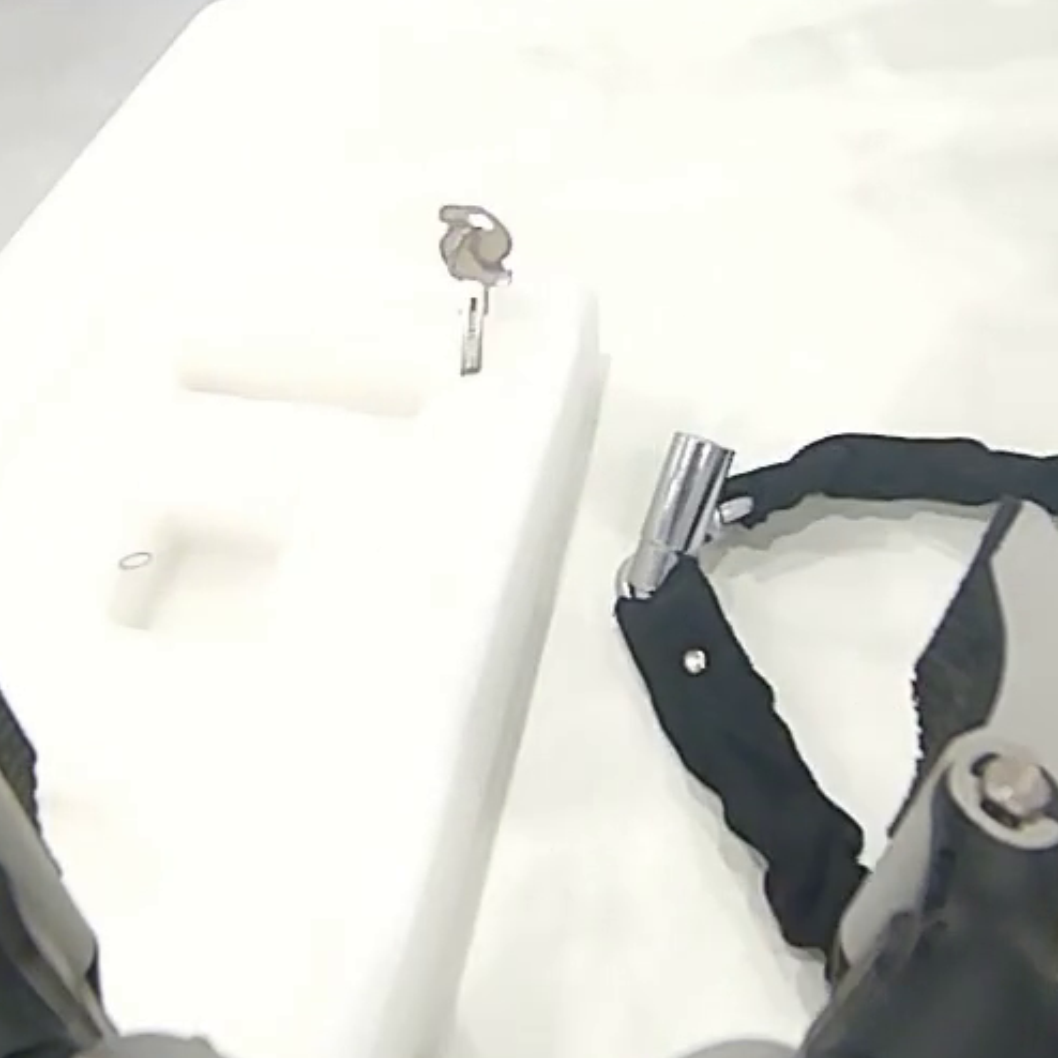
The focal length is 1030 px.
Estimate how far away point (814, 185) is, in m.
0.459
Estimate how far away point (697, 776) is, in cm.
28.9
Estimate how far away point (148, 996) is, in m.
0.248
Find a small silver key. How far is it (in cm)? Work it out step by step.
Position in the image: (474, 245)
Edges: (474, 207), (482, 363)
Apparent size = sqrt((482 - 474)^2 + (363 - 207)^2) = 156 px
Actual size: about 5.4 cm
Distance from the camera = focal length * actual size / apparent size = 1030 * 5.4 / 156 = 35.7 cm
